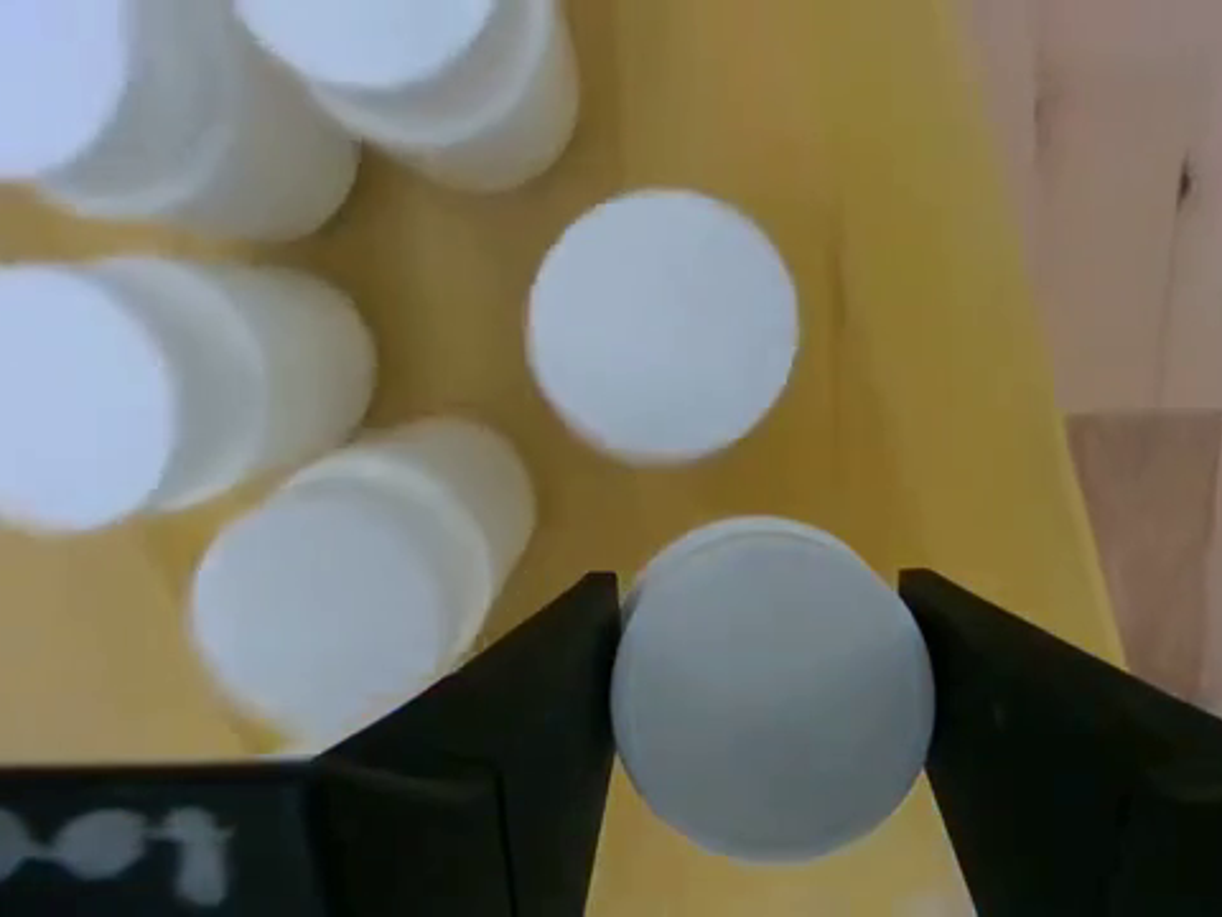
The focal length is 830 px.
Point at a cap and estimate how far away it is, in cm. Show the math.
Pixel: (663, 296)
Endpoints: (663, 192), (663, 462)
Span in pixels = 462 − 192 = 270 px
Actual span ≈ 3.5 cm
Depth = focal length × actual span ÷ span in pixels = 830 × 3.5 ÷ 270 = 10.8 cm
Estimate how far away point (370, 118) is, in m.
0.115
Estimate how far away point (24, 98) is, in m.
0.100
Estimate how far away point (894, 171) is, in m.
0.176
